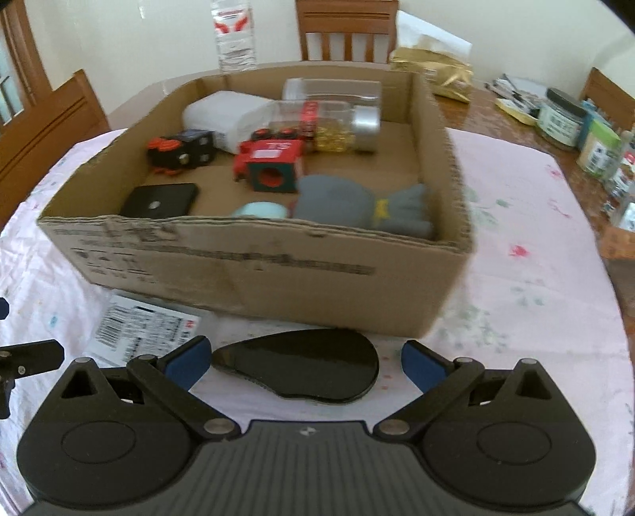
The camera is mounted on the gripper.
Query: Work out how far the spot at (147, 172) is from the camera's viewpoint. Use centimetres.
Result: About 23.8 centimetres.
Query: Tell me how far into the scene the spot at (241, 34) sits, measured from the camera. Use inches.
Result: About 13.3 inches.
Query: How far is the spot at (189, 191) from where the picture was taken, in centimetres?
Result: About 20.9 centimetres.
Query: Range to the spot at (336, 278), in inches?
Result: About 4.6 inches.
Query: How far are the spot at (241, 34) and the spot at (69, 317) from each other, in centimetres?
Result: About 44.2 centimetres.
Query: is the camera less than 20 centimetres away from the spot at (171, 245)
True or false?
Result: True.
